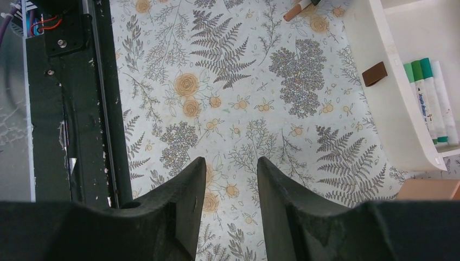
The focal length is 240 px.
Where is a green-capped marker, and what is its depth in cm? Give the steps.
Pixel: (440, 127)
Opposite edges: (423, 58), (443, 142)
Span in the image = sqrt((443 - 423)**2 + (142 - 58)**2) = 86 px
Real span ~ 12.3 cm
Distance = focal length * real span / span in the image = 240 * 12.3 / 86 = 34.3 cm
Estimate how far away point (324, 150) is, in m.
0.346
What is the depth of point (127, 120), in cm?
38.2
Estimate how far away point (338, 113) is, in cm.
35.4
